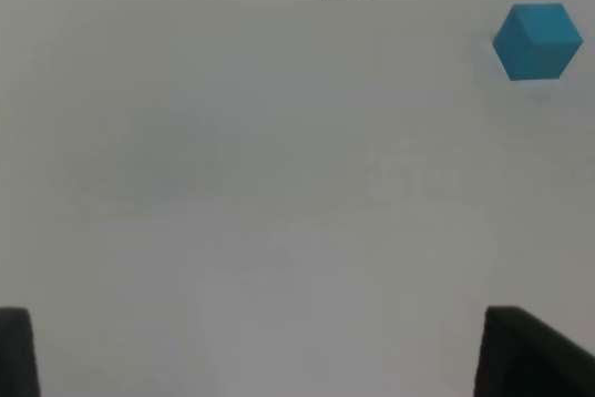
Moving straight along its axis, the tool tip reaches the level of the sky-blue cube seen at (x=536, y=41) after 37.0 cm.
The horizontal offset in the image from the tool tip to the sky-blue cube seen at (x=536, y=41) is 20.3 cm right.
